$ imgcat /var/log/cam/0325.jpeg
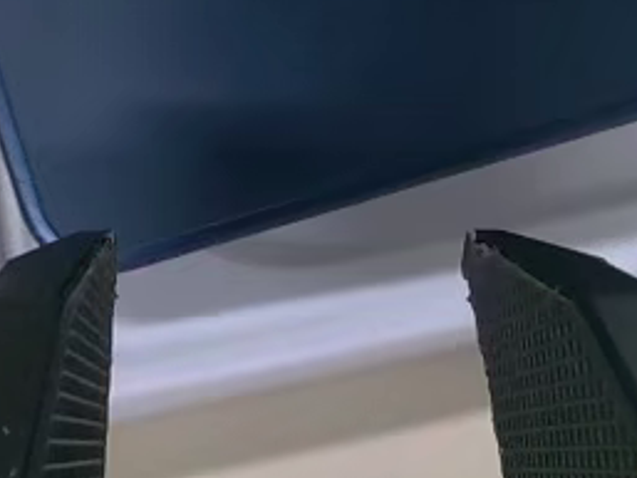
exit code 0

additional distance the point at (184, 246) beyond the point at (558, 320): 5 cm
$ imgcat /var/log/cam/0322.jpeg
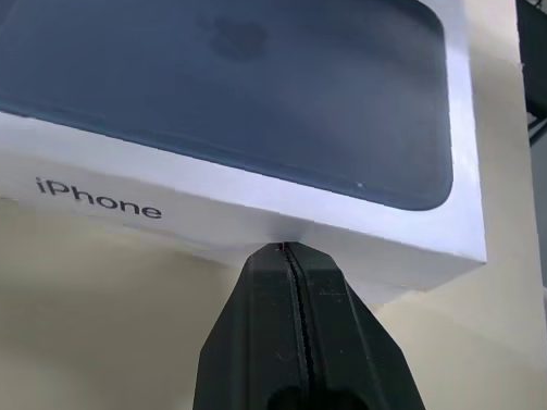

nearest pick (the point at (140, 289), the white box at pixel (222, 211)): the white box at pixel (222, 211)
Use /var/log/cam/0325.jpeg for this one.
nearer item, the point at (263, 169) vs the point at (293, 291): the point at (263, 169)
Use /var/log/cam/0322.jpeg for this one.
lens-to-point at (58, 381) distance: 10 cm
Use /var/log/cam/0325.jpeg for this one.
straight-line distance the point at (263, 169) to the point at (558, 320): 5 cm
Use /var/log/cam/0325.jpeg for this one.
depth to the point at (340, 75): 12 cm
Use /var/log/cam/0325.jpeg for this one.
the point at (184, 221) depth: 12 cm
